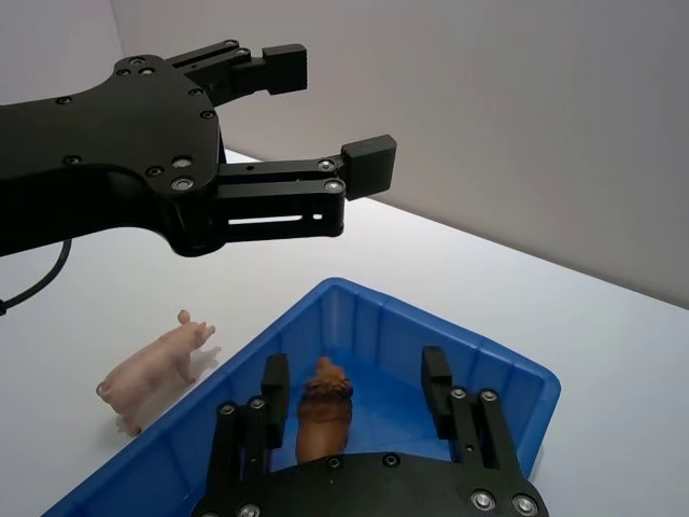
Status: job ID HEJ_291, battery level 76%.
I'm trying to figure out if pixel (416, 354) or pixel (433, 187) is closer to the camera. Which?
pixel (416, 354)
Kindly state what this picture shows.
The picture shows black robotic grippers above a white surface with a blue bin and toy animals.
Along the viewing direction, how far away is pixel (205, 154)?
12.5 cm
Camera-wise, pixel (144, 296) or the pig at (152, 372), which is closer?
the pig at (152, 372)
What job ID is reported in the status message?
HEJ_291
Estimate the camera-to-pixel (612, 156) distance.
40.1 cm
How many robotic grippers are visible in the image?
There are two robotic grippers visible.
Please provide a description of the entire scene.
A blue plastic bin containing a brown toy animal rests on a white surface, and a pink toy pig stands outside the bin to its left. One black gripper extends over the bin from the bottom of the view, while another reaches in from the upper left. A plain, light-coloured wall forms the background.
